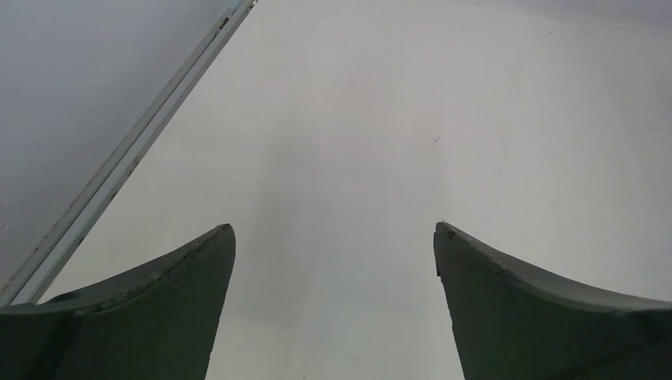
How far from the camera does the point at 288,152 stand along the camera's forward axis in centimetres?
30.0

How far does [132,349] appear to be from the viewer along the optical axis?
7.4 cm

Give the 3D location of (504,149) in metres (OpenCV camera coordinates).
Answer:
(0.150, -0.038, 0.305)

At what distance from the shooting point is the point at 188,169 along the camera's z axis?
28.8 centimetres

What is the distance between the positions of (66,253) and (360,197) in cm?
22.9

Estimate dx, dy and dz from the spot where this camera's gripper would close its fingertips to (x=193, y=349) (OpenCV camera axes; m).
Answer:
(-0.043, 0.031, -0.044)

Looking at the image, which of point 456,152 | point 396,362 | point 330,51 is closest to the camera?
point 396,362

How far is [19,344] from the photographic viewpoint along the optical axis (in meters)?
0.050

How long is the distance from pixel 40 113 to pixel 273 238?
0.659 feet

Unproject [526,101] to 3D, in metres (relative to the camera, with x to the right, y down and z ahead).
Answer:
(0.189, -0.090, 0.339)

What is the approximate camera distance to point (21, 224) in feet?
0.838

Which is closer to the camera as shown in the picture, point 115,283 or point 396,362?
point 115,283

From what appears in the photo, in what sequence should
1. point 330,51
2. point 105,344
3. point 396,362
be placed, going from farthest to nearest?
point 330,51 > point 396,362 > point 105,344

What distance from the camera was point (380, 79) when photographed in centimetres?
35.3

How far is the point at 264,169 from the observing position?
289 millimetres

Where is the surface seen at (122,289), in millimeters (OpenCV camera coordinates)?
(-50, 23, 78)

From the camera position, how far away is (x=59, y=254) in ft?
0.836

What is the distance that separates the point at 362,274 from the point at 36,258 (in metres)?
0.248

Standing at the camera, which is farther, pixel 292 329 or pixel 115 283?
pixel 292 329

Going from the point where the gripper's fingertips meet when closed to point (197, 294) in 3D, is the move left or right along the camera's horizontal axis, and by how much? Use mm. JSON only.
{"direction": "left", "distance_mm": 43}

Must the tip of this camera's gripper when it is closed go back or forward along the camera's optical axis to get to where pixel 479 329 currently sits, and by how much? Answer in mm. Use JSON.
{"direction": "back", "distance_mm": 45}

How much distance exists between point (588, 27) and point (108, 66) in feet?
1.740

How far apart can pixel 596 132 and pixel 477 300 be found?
1.003 ft

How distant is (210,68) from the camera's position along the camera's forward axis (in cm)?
35.8

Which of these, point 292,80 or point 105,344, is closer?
point 105,344

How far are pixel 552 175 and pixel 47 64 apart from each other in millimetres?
412

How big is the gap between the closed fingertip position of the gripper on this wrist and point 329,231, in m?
0.111
